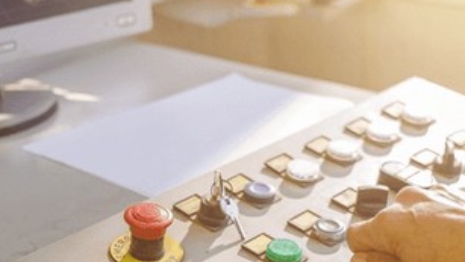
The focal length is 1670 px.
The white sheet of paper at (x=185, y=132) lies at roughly 2.008 m from the camera.
